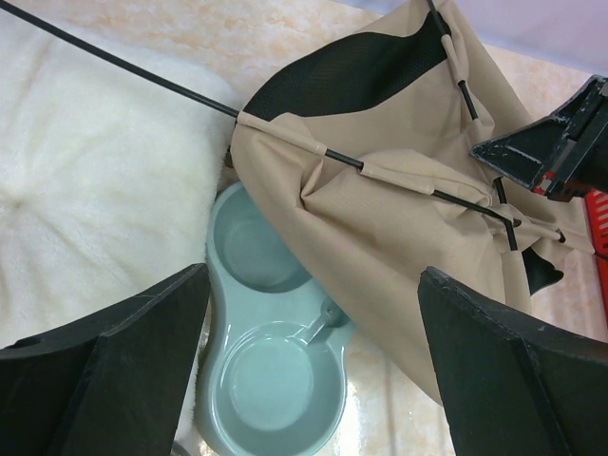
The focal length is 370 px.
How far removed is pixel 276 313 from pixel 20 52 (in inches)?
12.17

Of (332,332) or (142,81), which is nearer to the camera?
(142,81)

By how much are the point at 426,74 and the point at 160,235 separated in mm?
355

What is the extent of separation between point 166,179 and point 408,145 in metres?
0.27

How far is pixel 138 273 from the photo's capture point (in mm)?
299

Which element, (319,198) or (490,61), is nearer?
(319,198)

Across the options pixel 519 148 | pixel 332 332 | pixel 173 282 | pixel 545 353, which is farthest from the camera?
pixel 332 332

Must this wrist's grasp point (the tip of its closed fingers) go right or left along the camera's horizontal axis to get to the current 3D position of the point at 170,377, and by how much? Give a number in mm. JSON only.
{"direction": "left", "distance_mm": 43}

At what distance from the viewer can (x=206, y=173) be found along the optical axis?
1.119ft

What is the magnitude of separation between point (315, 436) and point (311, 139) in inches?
10.98

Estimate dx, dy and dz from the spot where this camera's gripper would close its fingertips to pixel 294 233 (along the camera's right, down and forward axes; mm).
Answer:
(-13, -15, 164)

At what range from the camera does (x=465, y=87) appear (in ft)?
1.42

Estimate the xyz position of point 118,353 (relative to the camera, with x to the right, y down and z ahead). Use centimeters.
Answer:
(-4.3, 2.8, 8.3)

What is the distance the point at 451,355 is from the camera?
11.3 cm

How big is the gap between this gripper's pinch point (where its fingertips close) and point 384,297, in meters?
0.17

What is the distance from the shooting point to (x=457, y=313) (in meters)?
0.11

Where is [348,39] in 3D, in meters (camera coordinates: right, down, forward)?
(0.044, -0.211, 0.412)

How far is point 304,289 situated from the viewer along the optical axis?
38.3 centimetres

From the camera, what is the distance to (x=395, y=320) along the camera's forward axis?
304 millimetres

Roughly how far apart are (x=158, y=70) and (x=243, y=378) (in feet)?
1.01

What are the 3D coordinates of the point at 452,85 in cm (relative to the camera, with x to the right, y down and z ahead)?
(17.2, -17.2, 44.2)

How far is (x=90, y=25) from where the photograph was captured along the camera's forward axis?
0.45 metres

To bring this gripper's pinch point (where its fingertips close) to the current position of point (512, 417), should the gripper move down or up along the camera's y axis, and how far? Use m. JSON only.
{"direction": "down", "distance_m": 0.021}

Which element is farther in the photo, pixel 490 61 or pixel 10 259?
pixel 490 61

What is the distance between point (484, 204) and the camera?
0.35 m

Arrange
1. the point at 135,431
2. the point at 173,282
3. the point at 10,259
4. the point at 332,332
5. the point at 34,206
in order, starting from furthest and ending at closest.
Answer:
the point at 332,332, the point at 34,206, the point at 10,259, the point at 173,282, the point at 135,431

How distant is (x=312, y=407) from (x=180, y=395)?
0.979 feet
